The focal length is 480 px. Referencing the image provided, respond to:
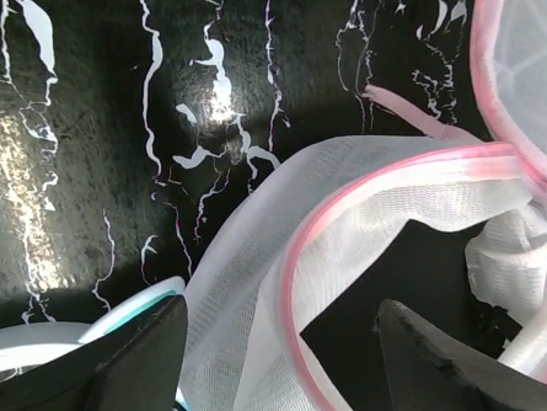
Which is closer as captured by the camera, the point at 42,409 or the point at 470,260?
the point at 42,409

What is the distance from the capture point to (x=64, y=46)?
0.199 metres

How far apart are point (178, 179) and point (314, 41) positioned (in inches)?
3.54

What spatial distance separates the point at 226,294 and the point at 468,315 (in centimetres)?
19.7

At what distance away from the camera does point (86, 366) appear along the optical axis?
0.085 meters

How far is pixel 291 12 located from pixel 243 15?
0.022 meters

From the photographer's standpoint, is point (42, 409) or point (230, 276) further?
point (230, 276)

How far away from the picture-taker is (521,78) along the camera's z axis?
0.857 feet

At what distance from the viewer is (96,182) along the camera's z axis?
21.8 centimetres

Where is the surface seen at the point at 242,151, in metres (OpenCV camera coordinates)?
(-0.015, -0.025, 0.234)

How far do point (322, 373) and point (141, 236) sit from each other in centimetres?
12.1

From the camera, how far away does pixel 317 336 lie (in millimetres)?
281

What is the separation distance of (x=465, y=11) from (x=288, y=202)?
5.59 inches

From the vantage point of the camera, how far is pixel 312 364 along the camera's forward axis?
144mm

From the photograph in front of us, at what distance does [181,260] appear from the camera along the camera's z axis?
24.1cm

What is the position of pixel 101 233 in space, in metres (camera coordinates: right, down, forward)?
(-0.080, 0.013, 0.225)

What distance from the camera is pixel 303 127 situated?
239 mm

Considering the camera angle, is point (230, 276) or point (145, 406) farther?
point (230, 276)

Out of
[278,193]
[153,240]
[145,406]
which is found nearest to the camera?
[145,406]

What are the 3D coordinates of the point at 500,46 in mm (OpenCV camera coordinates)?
(118, -82, 249)

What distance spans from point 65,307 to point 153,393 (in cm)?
14.3

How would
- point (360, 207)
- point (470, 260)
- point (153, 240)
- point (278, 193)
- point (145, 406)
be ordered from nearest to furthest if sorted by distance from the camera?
point (145, 406), point (360, 207), point (278, 193), point (153, 240), point (470, 260)

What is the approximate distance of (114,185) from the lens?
221 millimetres
